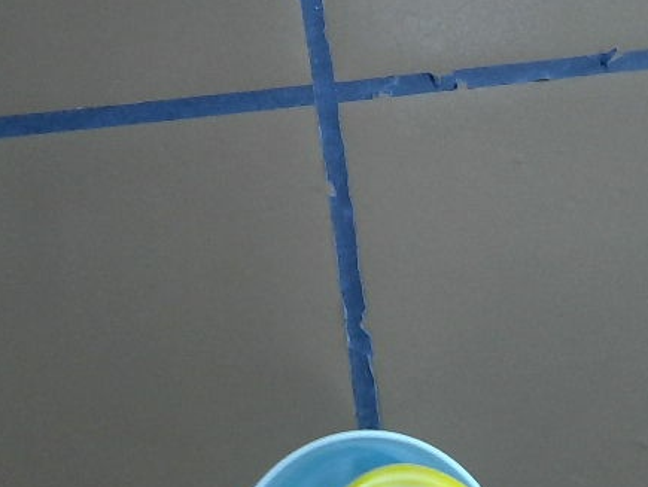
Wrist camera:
So how far away from us is pixel (194, 33) in this picture?
a: 307 mm b: 529 mm
a: 307 mm
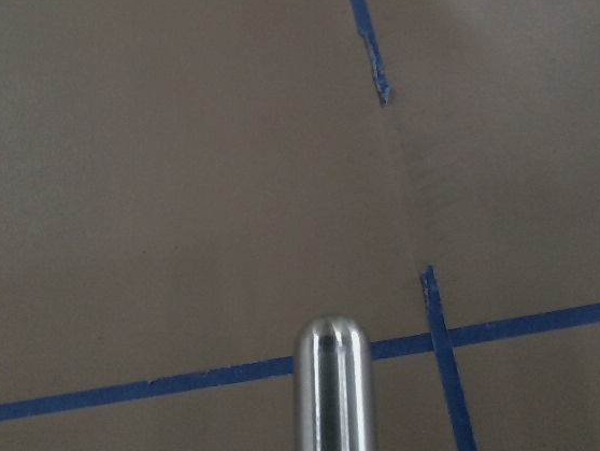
So how far away from us is pixel (128, 39) in this picture?
a: 166 mm b: 782 mm c: 360 mm d: 76 mm
c: 360 mm
